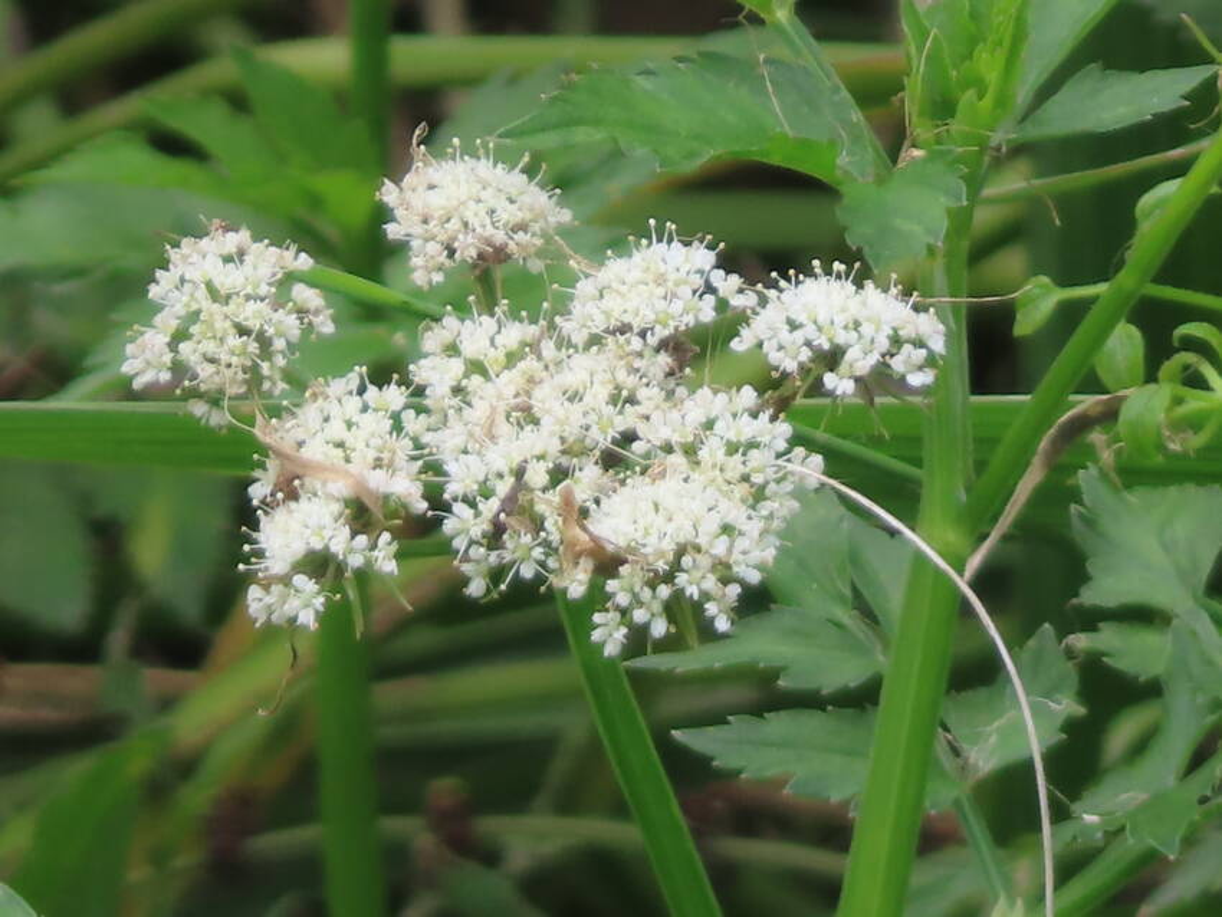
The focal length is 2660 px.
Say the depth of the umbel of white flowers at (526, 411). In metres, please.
About 0.199 metres
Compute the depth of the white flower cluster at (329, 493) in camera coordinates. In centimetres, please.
About 19.5 centimetres
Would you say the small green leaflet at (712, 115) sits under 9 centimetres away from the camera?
No
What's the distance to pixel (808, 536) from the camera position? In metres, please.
About 0.229 metres
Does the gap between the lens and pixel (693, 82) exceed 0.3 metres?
No
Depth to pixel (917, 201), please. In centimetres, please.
About 18.9 centimetres
